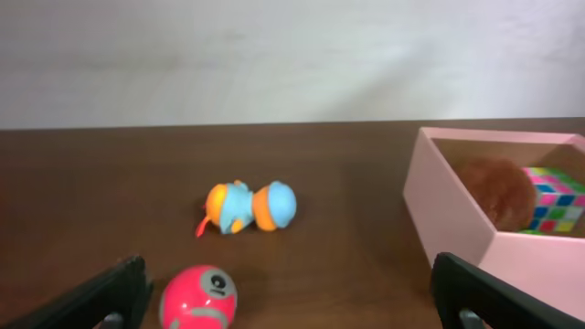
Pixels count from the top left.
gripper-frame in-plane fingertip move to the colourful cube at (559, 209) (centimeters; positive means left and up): [-30.5, -12.1]
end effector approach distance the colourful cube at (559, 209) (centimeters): 20.9
